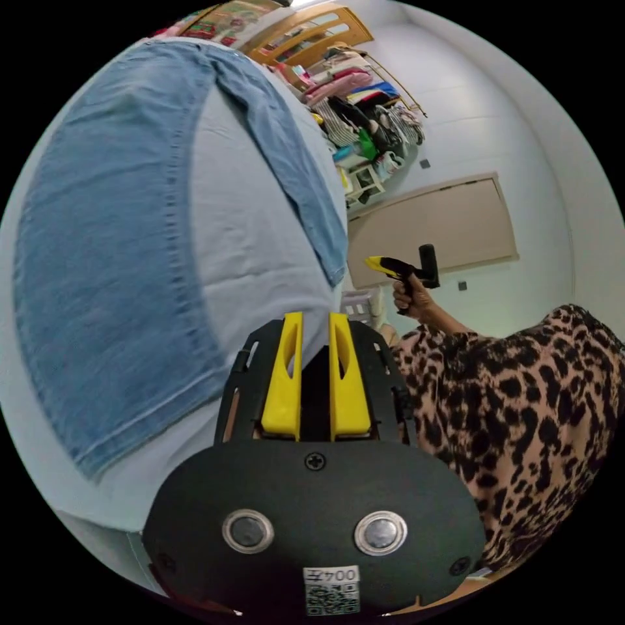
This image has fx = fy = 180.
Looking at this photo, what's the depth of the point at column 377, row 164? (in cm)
~135 cm

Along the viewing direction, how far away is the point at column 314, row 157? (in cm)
~40 cm

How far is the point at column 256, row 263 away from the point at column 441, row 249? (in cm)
~209 cm

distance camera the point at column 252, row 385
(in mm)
~74 mm

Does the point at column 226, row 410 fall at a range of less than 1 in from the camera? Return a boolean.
false

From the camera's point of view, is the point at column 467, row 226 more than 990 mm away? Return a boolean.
true

